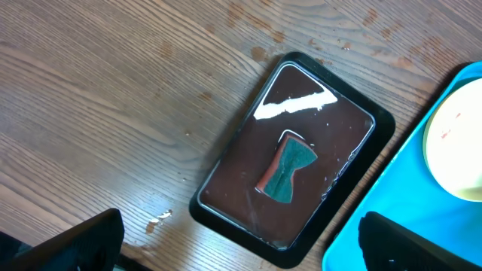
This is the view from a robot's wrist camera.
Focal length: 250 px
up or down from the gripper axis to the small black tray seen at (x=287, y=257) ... down
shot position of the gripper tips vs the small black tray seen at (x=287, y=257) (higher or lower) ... higher
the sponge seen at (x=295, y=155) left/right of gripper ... right
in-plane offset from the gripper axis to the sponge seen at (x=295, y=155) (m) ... right 0.08, down 0.12
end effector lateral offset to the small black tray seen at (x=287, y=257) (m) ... right 0.07
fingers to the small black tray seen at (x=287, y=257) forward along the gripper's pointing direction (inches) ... 7
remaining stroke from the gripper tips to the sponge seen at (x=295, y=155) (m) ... 0.25
